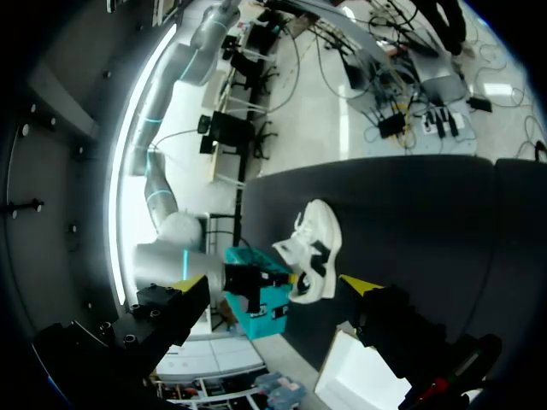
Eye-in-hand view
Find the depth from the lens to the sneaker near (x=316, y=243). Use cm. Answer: 46.5
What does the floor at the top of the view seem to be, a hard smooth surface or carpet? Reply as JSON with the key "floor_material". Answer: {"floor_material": "hard smooth surface"}
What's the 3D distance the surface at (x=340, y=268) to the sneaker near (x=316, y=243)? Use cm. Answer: 9.7
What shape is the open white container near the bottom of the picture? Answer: It looks like a rectangular box.
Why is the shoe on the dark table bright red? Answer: It's actually white and black.
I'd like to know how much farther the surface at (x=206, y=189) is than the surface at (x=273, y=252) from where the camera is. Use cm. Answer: 232.9
